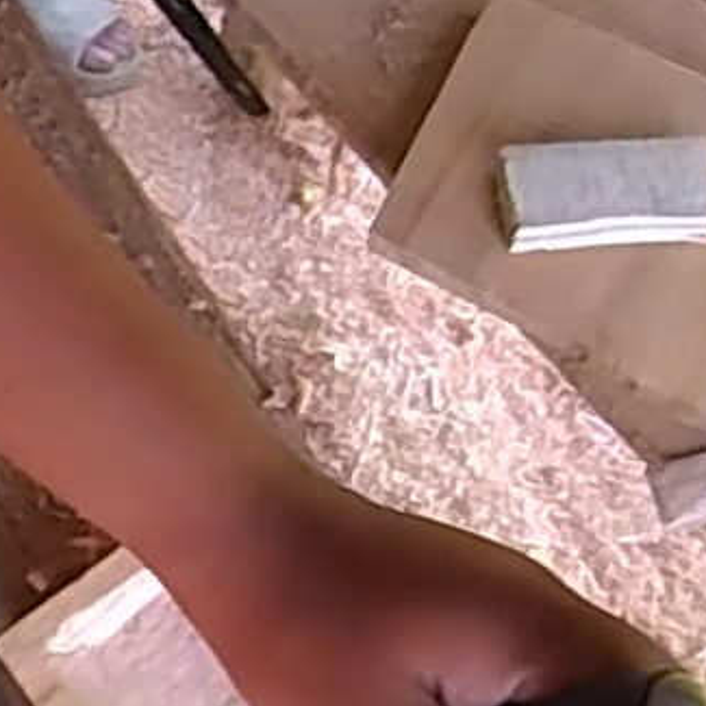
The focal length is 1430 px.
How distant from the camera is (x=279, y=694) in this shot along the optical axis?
34.6 centimetres

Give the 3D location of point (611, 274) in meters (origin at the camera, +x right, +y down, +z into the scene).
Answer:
(0.108, -0.033, 0.597)

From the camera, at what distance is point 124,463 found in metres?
0.343

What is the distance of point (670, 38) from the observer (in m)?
0.654

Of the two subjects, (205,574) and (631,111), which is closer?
(205,574)

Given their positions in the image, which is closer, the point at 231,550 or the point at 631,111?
the point at 231,550

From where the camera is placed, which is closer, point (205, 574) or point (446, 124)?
point (205, 574)

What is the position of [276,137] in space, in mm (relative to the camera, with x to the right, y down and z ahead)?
(-81, -230, 1519)

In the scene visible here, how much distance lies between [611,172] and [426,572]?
0.930 ft

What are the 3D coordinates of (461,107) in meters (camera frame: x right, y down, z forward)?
(0.047, -0.107, 0.620)

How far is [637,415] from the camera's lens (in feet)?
1.987

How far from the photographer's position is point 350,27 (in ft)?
2.142

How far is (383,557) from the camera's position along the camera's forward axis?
0.353 metres

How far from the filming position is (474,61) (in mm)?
630

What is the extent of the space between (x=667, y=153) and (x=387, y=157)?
123 millimetres

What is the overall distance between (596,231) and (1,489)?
0.265 meters

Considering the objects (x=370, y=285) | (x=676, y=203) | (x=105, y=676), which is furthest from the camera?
(x=370, y=285)

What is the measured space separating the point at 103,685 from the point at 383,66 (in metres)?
0.301

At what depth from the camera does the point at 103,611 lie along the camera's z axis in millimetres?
507

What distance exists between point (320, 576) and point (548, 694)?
6.0 centimetres

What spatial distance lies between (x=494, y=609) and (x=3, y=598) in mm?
273

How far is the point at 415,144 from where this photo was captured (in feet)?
2.020

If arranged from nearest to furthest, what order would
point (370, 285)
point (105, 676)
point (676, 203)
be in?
1. point (105, 676)
2. point (676, 203)
3. point (370, 285)
